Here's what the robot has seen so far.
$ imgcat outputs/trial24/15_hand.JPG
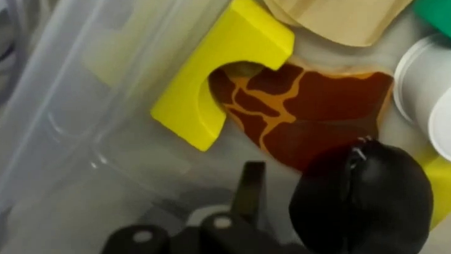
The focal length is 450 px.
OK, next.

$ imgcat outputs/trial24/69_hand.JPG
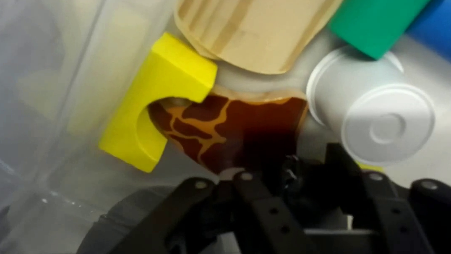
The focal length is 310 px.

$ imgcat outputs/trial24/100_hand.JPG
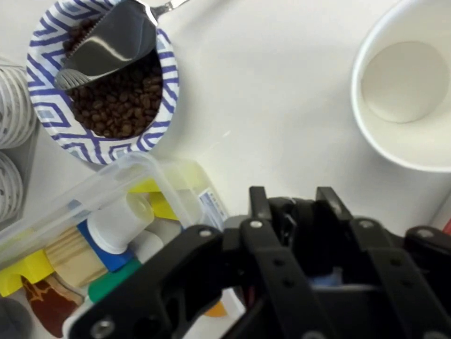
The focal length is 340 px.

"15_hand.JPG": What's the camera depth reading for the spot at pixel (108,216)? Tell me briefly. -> 27.8 centimeters, roughly.
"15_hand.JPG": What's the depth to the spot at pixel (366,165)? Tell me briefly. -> Roughly 18.1 centimeters from the viewpoint.
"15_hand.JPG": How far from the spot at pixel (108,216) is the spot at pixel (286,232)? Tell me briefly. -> Looks like 10.4 centimeters.
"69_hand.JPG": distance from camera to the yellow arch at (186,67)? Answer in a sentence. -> I'd say 13.4 centimeters.
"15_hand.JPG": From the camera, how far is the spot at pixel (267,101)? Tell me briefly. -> Maybe 20.0 centimeters.
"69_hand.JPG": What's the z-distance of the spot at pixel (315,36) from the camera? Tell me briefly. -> 15.1 centimeters.
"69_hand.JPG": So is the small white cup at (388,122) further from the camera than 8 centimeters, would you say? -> Yes.
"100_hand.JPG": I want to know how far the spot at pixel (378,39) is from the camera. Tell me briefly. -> Maybe 19.0 centimeters.
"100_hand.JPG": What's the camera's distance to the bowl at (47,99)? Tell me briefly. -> 33.1 centimeters from the camera.
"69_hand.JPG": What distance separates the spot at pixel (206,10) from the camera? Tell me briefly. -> Estimated at 14.0 centimeters.
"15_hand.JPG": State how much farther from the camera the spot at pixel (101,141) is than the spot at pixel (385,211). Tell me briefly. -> Roughly 7.7 centimeters farther from the camera.
